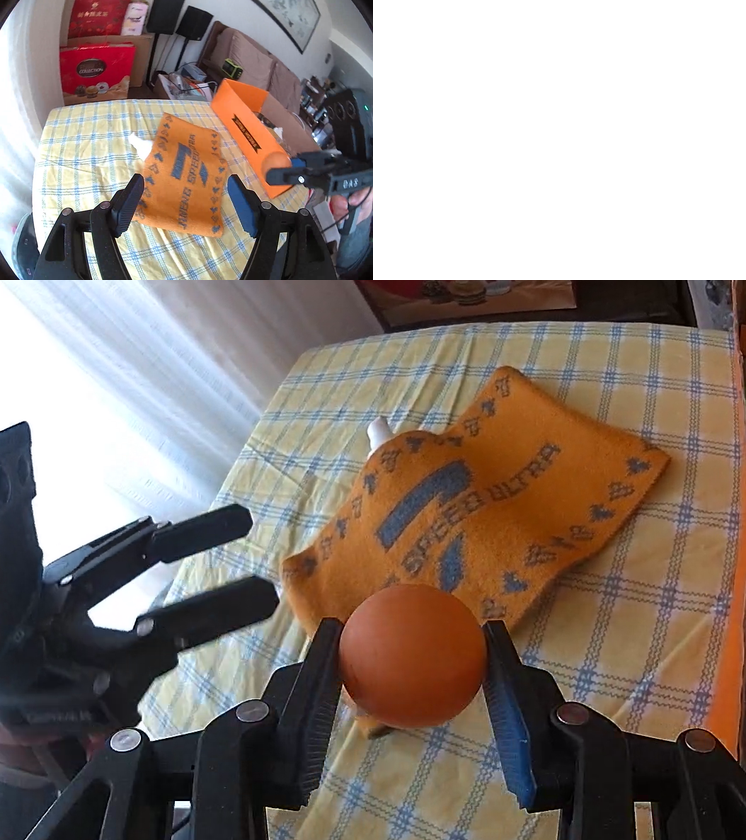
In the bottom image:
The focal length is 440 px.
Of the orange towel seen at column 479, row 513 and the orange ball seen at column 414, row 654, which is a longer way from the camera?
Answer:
Farther: the orange towel
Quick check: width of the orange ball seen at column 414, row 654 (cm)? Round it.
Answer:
3 cm, roughly.
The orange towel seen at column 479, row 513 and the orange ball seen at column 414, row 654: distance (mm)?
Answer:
~124 mm
